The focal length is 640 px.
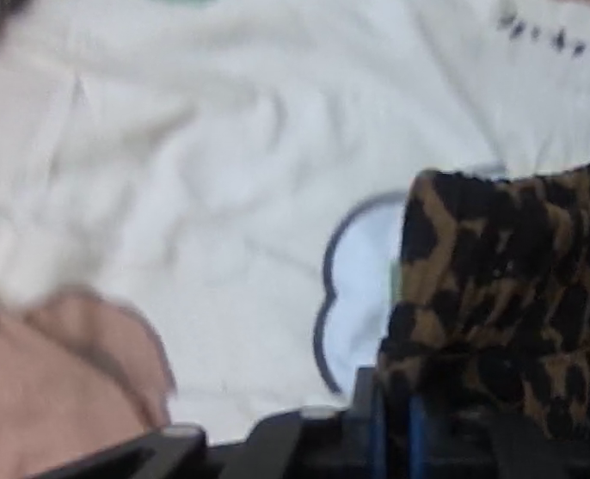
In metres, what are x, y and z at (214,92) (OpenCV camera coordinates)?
(-0.035, -0.062, 0.264)

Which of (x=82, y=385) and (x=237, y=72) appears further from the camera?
(x=237, y=72)

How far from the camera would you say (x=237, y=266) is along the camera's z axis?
0.796 ft

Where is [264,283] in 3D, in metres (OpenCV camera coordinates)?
(-0.012, 0.016, 0.241)

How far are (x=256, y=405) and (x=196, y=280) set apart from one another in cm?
5.2

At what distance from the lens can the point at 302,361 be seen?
23.0 centimetres

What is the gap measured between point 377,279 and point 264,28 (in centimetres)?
12.3

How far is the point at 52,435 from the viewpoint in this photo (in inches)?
8.44

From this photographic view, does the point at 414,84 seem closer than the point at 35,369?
No

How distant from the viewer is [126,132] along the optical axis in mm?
257

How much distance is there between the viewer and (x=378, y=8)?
0.922 ft

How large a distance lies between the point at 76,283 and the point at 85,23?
4.79 inches

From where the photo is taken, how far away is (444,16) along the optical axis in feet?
0.925

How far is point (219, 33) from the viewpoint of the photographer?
10.79 inches

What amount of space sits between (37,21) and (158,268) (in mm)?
137

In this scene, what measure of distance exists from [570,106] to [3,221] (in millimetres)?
252

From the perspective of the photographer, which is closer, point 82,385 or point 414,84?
point 82,385

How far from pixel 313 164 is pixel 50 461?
0.504ft

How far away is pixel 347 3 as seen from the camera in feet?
0.923

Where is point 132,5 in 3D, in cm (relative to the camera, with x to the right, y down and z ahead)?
(-7.8, -10.8, 27.8)

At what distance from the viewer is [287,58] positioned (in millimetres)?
271
